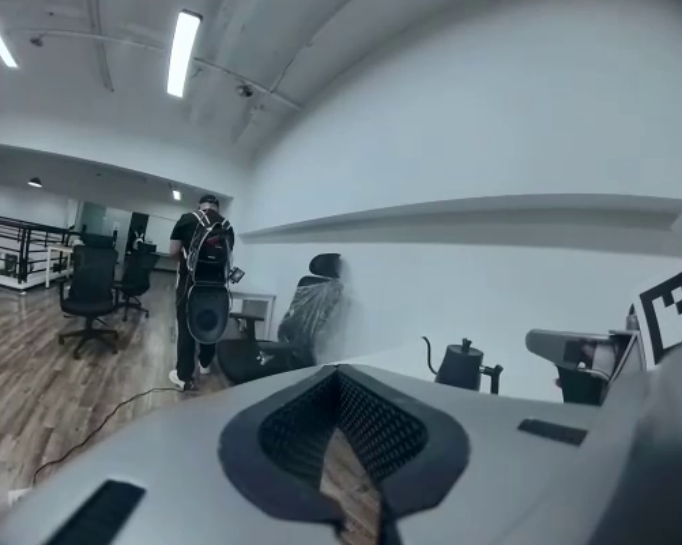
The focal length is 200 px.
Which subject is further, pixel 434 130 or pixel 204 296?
pixel 204 296

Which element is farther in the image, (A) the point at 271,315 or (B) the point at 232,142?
(B) the point at 232,142

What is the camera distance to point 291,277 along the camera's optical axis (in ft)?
6.76

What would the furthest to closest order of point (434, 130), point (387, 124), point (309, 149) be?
point (309, 149) → point (387, 124) → point (434, 130)

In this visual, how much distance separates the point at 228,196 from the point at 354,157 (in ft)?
9.30

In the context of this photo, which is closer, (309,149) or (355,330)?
(355,330)

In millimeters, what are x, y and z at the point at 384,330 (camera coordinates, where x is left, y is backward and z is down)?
(-263, -1206, 350)

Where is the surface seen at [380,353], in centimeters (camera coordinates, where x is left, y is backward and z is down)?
(-19.2, -95.8, 39.5)

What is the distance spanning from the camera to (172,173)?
8.254 ft

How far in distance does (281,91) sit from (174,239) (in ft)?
7.19

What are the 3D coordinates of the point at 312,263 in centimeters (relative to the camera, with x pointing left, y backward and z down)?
(23.1, -164.3, -7.1)

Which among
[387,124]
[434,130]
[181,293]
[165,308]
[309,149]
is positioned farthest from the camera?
[165,308]

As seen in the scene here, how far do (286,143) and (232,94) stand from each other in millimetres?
1151

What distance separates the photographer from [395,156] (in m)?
1.11

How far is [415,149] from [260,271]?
2.37 meters

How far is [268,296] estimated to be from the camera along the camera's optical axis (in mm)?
2251

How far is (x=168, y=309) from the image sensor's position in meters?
2.97

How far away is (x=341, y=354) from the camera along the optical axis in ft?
4.67

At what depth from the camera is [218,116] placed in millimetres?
2519

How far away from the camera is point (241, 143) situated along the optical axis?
3.10 m

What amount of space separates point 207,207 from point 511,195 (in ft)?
7.06

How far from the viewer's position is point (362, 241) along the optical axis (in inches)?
56.37

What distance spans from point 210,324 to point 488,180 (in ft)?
6.57
